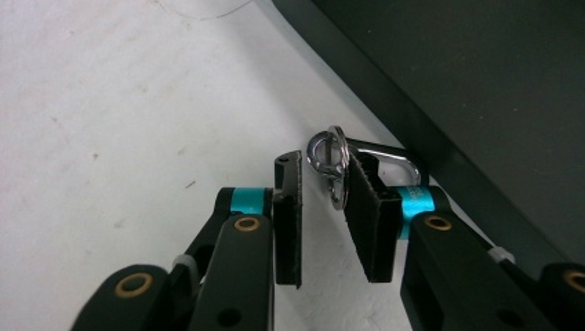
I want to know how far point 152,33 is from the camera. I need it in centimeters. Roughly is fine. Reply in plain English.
The camera is separated from point 152,33 by 14 cm.
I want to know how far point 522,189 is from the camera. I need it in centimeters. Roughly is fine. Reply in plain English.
The camera is separated from point 522,189 by 12 cm.
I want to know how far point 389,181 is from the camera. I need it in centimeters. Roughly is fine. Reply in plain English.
The camera is separated from point 389,181 by 12 cm.
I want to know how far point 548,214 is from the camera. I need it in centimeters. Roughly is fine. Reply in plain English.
The camera is separated from point 548,214 by 12 cm.
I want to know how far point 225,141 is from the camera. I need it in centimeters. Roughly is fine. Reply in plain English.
The camera is separated from point 225,141 by 13 cm.
